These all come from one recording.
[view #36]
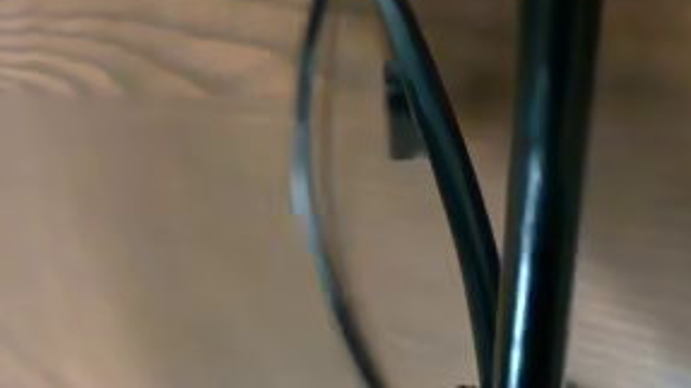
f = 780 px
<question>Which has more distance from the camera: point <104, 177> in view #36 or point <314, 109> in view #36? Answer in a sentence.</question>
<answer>It's point <104, 177> in view #36.</answer>
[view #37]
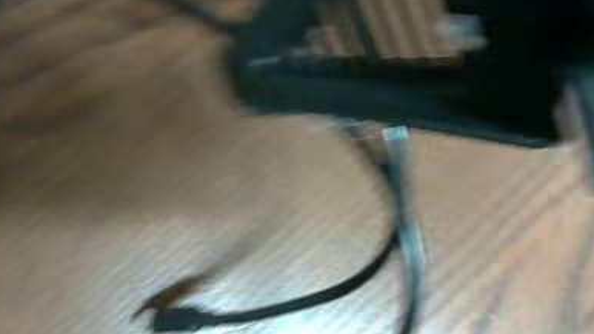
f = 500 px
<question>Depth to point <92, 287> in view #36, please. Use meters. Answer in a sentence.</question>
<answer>Its depth is about 0.470 metres.</answer>
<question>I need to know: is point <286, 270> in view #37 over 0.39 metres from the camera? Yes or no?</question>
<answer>no</answer>
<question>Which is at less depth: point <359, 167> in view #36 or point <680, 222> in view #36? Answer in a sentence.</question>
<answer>Point <680, 222> in view #36 is nearer the lens.</answer>
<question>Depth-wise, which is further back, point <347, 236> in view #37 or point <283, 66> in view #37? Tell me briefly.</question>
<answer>Point <347, 236> in view #37, by depth.</answer>
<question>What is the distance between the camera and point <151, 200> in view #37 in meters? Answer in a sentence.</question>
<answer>Its depth is about 0.200 metres.</answer>
